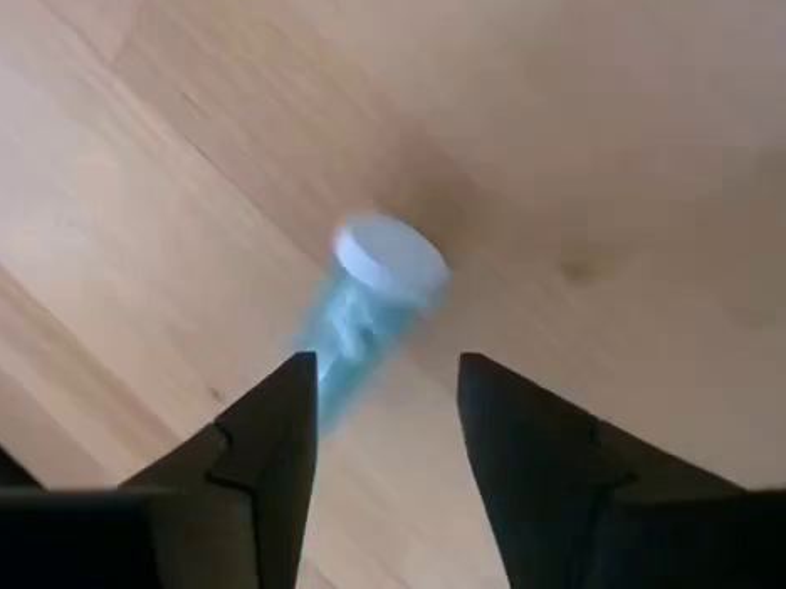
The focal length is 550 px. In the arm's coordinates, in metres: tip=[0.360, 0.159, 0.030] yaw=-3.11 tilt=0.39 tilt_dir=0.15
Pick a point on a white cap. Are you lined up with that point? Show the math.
White cap: at (385, 252)
Going straight down, the gripper lands at: (441, 300)
Error right in the image: about -0.014 m
Error up in the image: about 0.013 m
Image right, in the arm's axes = (cos(yaw), sin(yaw)) = (cos(-3.11), sin(-3.11)) = (-1.000, -0.032)
Image up, in the arm's axes = (-sin(yaw), cos(yaw)) = (0.032, -1.000)
Move = error right * image right + error up * image up = -0.014 * (-1.000, -0.032) + 0.013 * (0.032, -1.000) = (0.014, -0.013) m
New position = tip + move = (0.360, 0.159) + (0.014, -0.013) = (0.374, 0.146) m
Length of the move = sqrt(0.014^2 + (-0.013)^2) = 0.019 m
Lined up (within 0.02 m)? 0.019 < 0.02, so yes
